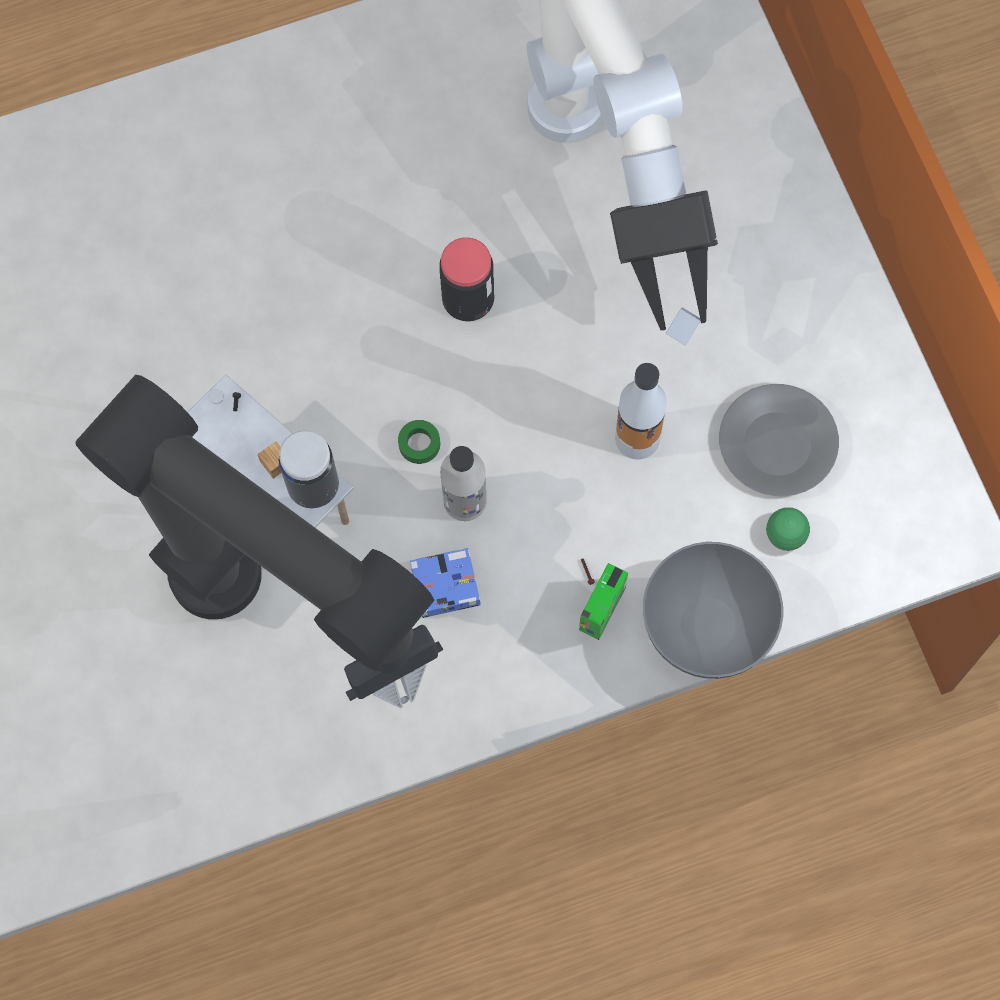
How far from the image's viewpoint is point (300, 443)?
253.1 cm

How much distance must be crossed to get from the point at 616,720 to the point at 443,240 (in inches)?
37.35

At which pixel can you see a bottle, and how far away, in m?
[463,484], 2.669 m

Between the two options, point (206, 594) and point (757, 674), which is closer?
point (206, 594)

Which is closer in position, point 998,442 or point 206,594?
point 206,594

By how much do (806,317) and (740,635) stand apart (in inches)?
18.20

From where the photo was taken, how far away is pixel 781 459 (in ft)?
9.23

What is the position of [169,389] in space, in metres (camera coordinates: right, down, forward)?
(-0.447, -0.150, 2.856)

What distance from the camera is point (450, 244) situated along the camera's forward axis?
9.123ft

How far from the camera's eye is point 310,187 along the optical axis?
2951 millimetres

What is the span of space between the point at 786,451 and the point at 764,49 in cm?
61.1

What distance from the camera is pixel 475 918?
3.38 meters

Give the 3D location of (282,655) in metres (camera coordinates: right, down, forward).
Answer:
(-0.282, 0.202, 2.737)

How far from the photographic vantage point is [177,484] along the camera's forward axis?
2284 millimetres

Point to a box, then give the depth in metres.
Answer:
(447, 581), 2.737 metres

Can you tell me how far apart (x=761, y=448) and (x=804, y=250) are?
300mm

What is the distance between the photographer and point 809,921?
11.052 ft

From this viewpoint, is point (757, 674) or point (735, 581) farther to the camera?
point (757, 674)

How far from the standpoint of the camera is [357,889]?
3.39m
